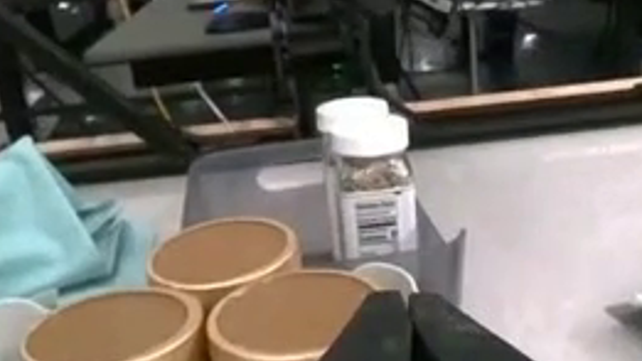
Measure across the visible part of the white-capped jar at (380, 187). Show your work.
Real span ≈ 4.3 cm
Edge pixels: (335, 192), (411, 184)
Span in the image = √((411 − 335)² + (192 − 184)²) = 76 px
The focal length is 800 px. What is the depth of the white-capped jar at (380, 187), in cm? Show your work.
Depth = focal length × real span ÷ span in the image = 800 × 4.3 ÷ 76 = 45.3 cm
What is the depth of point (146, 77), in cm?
111.9
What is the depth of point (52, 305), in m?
0.498
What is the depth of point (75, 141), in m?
0.830
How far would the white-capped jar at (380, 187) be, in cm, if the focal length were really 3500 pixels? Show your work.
Depth = focal length × real span ÷ span in the image = 3500 × 4.3 ÷ 76 = 198.0 cm
